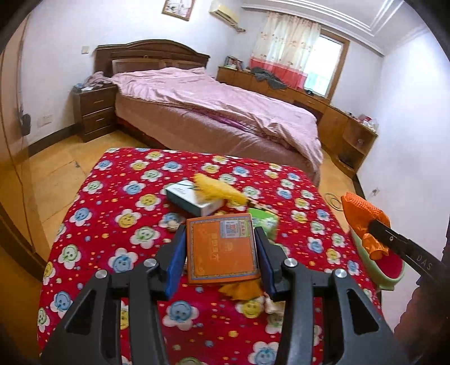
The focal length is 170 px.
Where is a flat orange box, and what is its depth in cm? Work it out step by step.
Position in the image: (222, 248)
Endpoints: (186, 254), (255, 244)
Apparent size = sqrt((255 - 186)^2 + (254 - 244)^2) = 70 px
True size: about 4.2 cm
Distance from the camera = focal length * true size / apparent size = 170 * 4.2 / 70 = 10.2 cm
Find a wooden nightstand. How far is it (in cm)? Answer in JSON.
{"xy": [96, 112], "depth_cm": 122.1}
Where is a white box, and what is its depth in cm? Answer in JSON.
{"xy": [194, 198], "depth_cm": 25.9}
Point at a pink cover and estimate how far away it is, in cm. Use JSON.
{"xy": [221, 109], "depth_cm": 101.5}
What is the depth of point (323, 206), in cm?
37.6
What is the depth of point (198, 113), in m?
1.065
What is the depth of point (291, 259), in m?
0.077
